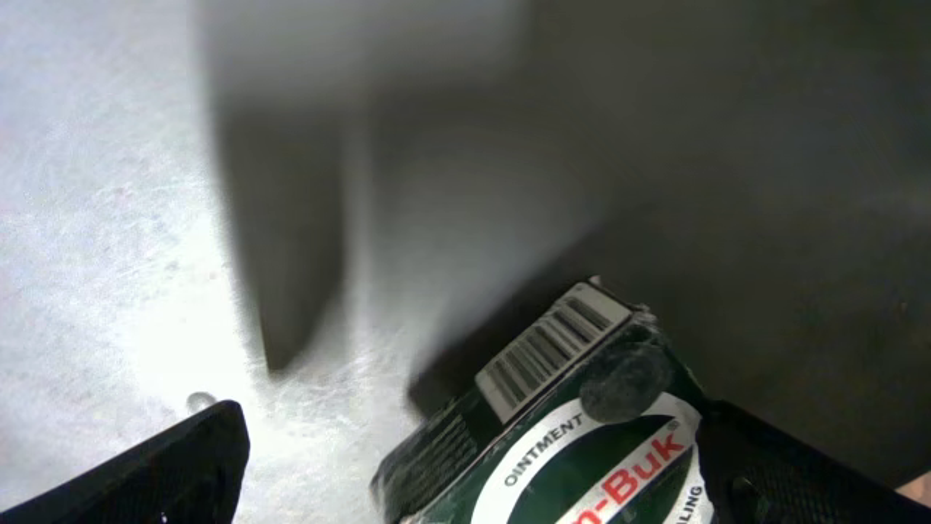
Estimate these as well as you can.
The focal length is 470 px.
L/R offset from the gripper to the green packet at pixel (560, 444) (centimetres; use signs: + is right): 1.7
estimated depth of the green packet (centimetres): 8.4
